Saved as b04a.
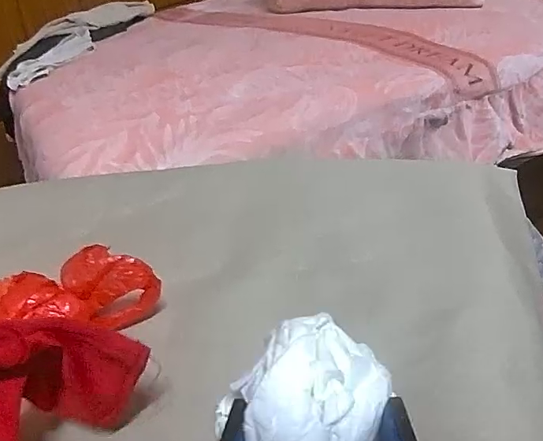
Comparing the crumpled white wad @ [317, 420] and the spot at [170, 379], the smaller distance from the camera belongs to the crumpled white wad @ [317, 420].
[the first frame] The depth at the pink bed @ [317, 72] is 78.3 centimetres.
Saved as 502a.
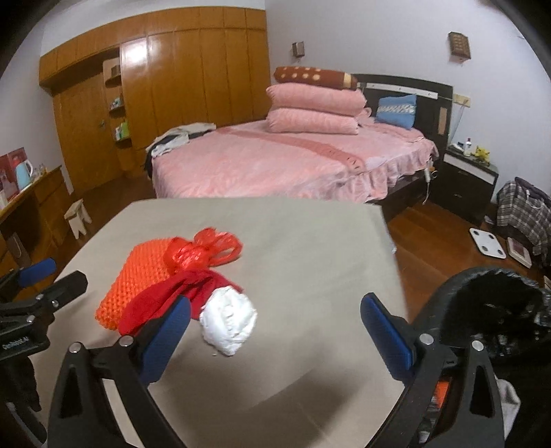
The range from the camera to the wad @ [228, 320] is 15.9 centimetres.
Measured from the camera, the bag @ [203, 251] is 24.4 centimetres away.
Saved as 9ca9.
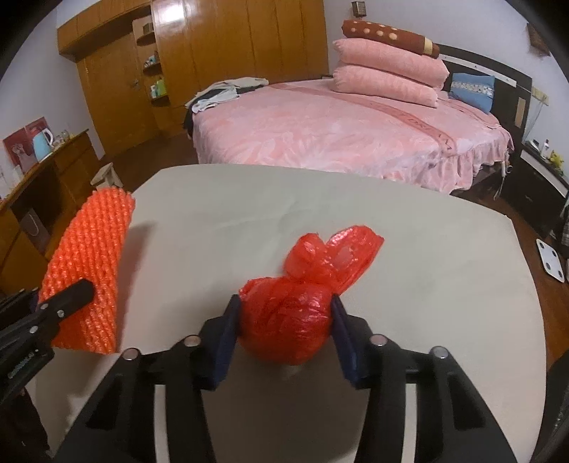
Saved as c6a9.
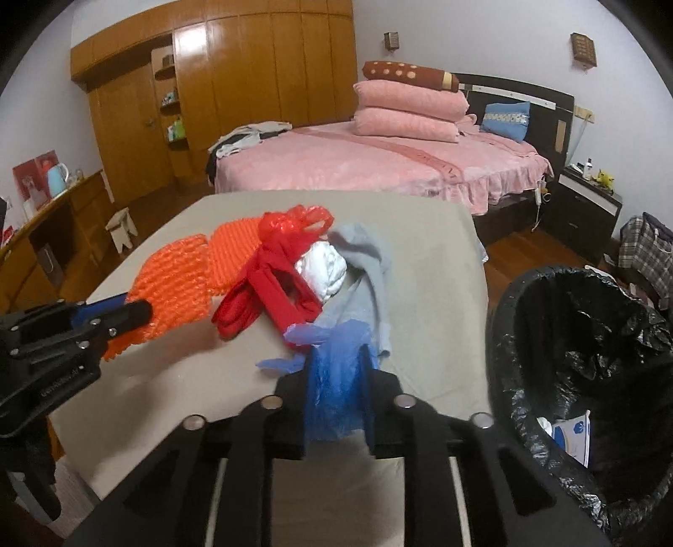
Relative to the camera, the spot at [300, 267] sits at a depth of 24.3 centimetres.
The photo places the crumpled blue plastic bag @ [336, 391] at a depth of 10.2 centimetres.
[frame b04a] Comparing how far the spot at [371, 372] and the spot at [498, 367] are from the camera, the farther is the spot at [498, 367].
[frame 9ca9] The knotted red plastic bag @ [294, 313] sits 10.2 centimetres from the camera.
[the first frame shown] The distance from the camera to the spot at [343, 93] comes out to 70.0 centimetres.
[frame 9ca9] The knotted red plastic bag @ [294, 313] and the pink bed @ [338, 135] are 50.7 centimetres apart.
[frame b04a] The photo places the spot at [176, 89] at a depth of 80.8 centimetres.
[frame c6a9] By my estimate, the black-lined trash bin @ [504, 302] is 21.2 centimetres from the camera.
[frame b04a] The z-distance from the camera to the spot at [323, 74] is 77.4 centimetres.
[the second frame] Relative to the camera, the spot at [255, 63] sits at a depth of 259.4 centimetres.
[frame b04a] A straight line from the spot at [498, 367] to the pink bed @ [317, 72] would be 66.5 centimetres long.
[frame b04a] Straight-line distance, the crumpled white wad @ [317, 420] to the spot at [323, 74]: 73.9 centimetres.
